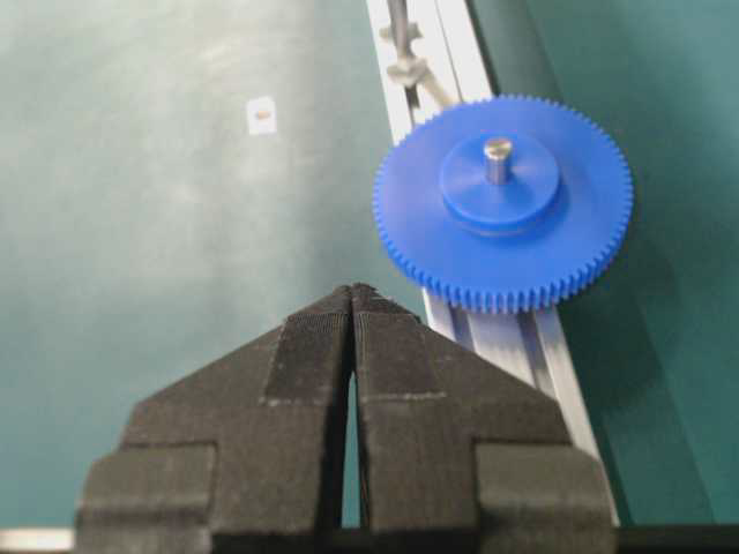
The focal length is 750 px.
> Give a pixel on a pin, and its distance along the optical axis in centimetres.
column 497, row 150, 32.5 centimeters
